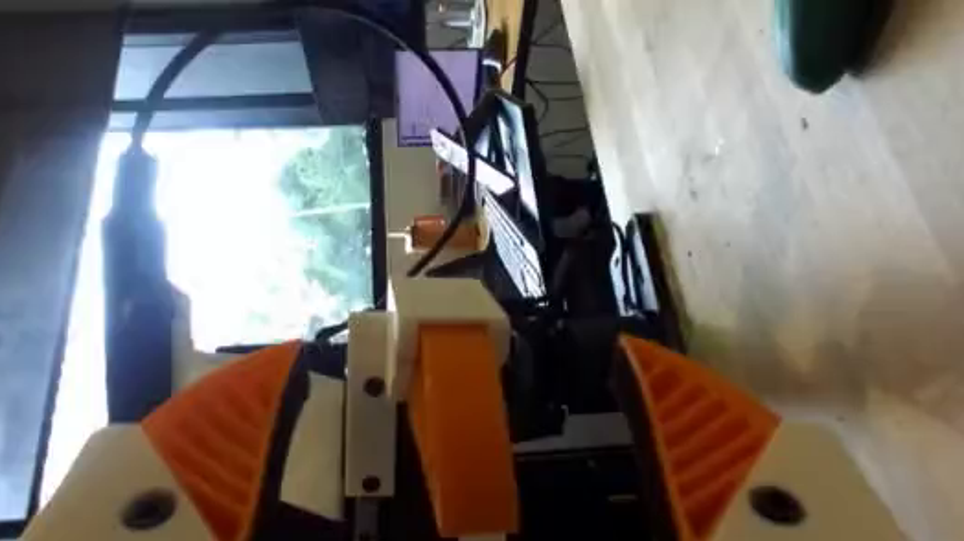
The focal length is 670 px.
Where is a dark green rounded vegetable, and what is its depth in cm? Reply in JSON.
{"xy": [841, 39], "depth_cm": 22.8}
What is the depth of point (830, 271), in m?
0.27
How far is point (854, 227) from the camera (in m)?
0.25
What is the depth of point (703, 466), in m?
0.13
